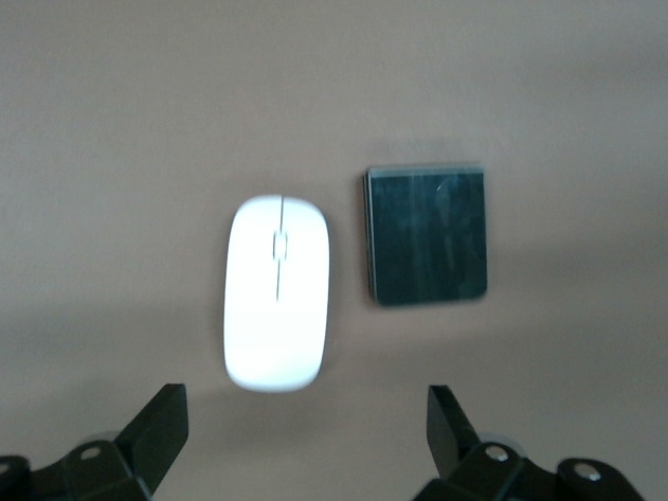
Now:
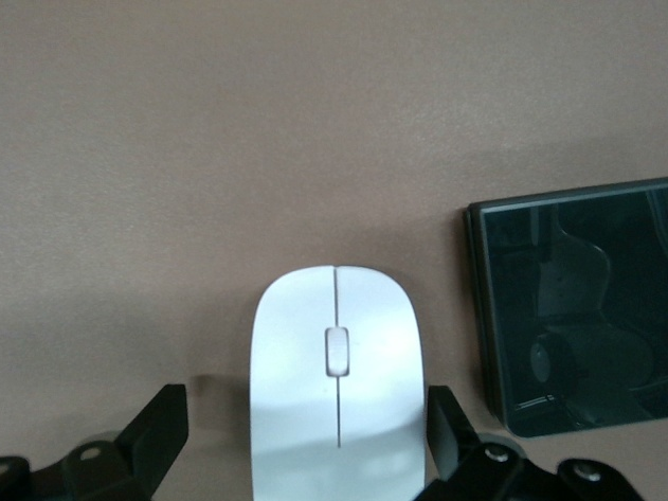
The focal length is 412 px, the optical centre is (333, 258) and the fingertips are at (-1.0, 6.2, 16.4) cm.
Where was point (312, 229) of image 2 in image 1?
[270, 176]
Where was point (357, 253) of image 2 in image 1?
[295, 191]
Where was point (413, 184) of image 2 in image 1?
[333, 154]
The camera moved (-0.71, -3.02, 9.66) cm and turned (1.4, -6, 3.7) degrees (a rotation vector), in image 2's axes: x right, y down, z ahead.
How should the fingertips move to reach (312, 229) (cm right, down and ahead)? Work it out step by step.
Match in image 1: (270, 176)
Lens distortion: small
Without the rotation = (270, 176) rotated by (-1.4, 6, -3.7) degrees = (309, 190)
Disparity in y = 190 − 229 = -39 px
Pixels from centre = 190 − 258 = -68 px
Depth = (focal length × move down − pixels from centre × move ahead) / disparity = (412 × (-3.02) − (-68) × 9.66) / (-39) = (-1244.24 − (-656.88)) / (-39) = -587.36 / (-39) = 15.1 cm
Right of the camera = (x − centre x) × depth / focal length = (312 − 333) × 15.1 / 412 = -0.8 cm
Down from the camera = (y − centre y) × depth / focal length = (229 − 258) × 15.1 / 412 = -1.1 cm
Offset = (right, down, depth) − fingertips = (-0.8, -1.1, 15.1) − (-1.0, 6.2, 16.4) = (0.2, -7.3, -1.3) cm
Would the fingertips close on that exact spot? no
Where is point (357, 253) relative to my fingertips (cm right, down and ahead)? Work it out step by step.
Match in image 1: (295, 191)
Lens distortion: small
Without the rotation = (295, 191) rotated by (-1.4, 6, -3.7) degrees = (334, 203)
Disparity in y = 203 − 253 = -50 px
Pixels from centre = 203 − 258 = -55 px
Depth = (focal length × move down − pixels from centre × move ahead) / disparity = (412 × (-3.02) − (-55) × 9.66) / (-50) = (-1244.24 − (-531.3)) / (-50) = -712.94 / (-50) = 14.3 cm
Right of the camera = (x − centre x) × depth / focal length = (357 − 333) × 14.3 / 412 = 0.8 cm
Down from the camera = (y − centre y) × depth / focal length = (253 − 258) × 14.3 / 412 = -0.2 cm
Offset = (right, down, depth) − fingertips = (0.8, -0.2, 14.3) − (-1.0, 6.2, 16.4) = (1.8, -6.4, -2.1) cm
Would the fingertips close on that exact spot? no
